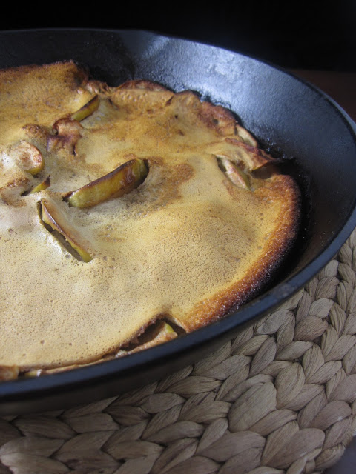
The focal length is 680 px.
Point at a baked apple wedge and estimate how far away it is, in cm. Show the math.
Pixel: (110, 184)
Edge pixels: (69, 204), (147, 167)
Span in the image = sqrt((147 - 69)**2 + (204 - 167)**2) = 86 px
Real span ~ 5.2 cm
Depth = focal length * real span / span in the image = 680 * 5.2 / 86 = 41.1 cm
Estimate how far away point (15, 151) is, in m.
0.431
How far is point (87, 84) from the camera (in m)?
0.519
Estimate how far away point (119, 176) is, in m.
0.415
